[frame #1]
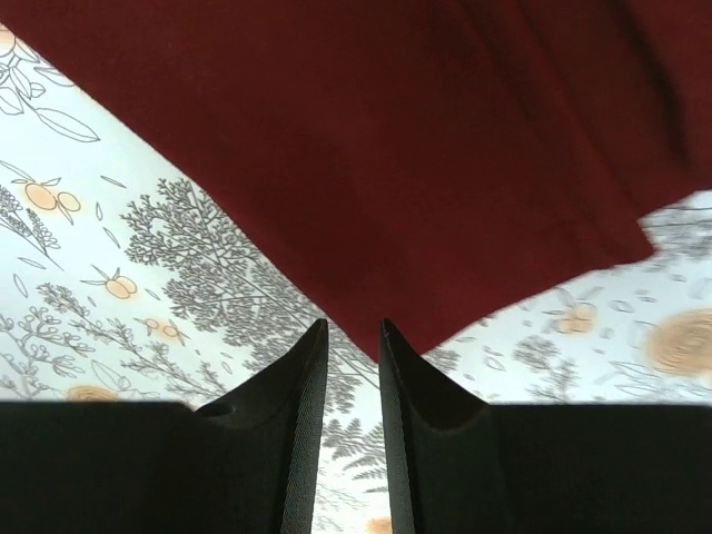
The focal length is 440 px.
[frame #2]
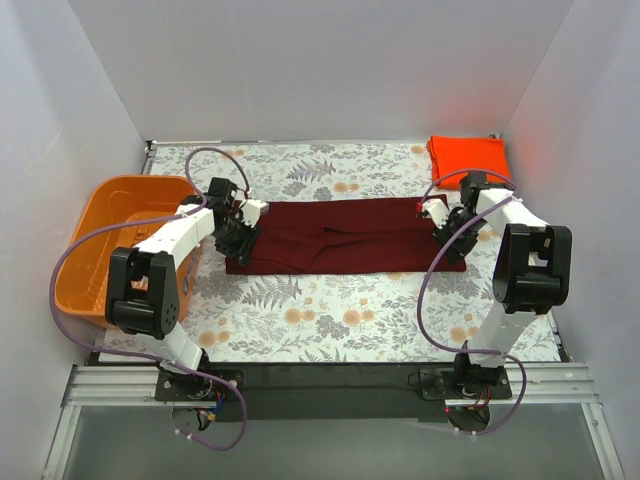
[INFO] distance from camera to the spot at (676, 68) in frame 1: 0.116 m
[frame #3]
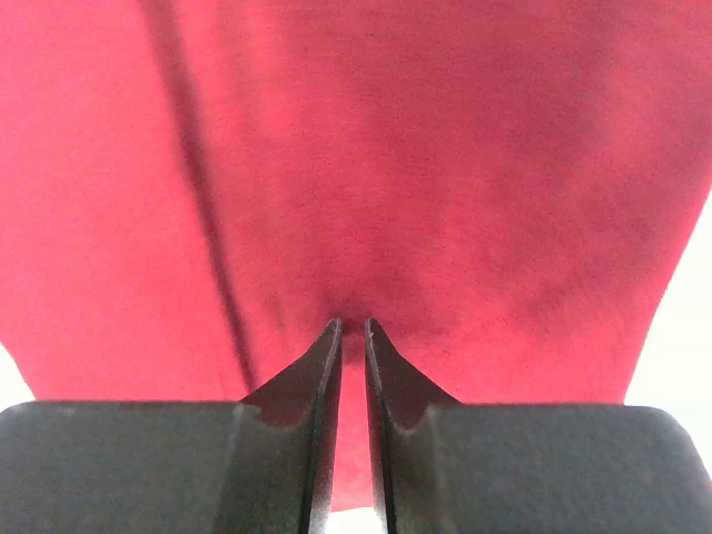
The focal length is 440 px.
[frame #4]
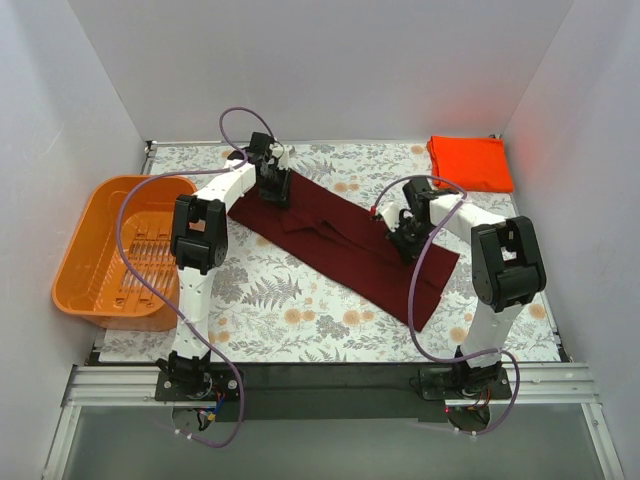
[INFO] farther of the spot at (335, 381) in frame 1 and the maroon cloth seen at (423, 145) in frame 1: The spot at (335, 381) in frame 1
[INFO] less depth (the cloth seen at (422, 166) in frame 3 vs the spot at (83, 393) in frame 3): The cloth seen at (422, 166) in frame 3
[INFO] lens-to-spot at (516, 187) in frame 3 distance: 0.120 m
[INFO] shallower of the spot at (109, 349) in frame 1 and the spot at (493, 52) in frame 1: The spot at (493, 52) in frame 1
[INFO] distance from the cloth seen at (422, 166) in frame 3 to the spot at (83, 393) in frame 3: 0.160 m
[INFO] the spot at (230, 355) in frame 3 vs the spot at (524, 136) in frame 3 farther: The spot at (230, 355) in frame 3
